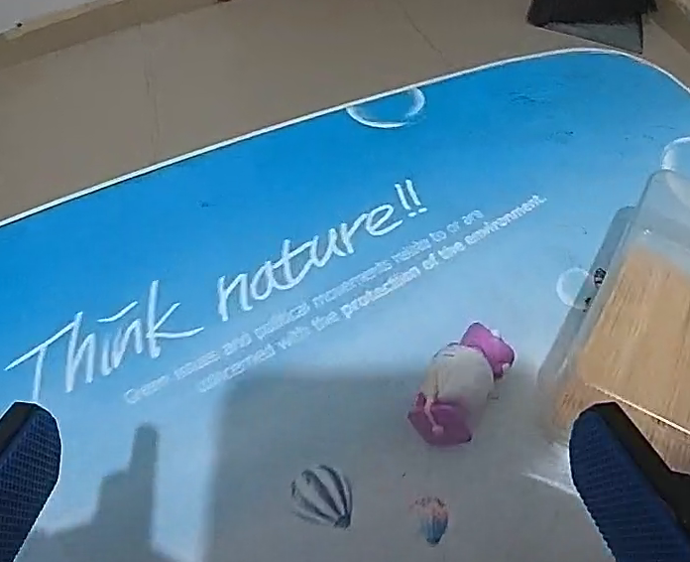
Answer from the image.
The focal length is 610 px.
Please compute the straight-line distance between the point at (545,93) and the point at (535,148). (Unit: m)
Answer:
0.04
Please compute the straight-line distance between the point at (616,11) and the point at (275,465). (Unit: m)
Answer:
1.37
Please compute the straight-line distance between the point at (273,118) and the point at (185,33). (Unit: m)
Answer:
0.40
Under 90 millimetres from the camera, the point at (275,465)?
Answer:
No.
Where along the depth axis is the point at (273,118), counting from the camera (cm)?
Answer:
111
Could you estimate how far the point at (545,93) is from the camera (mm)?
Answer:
255
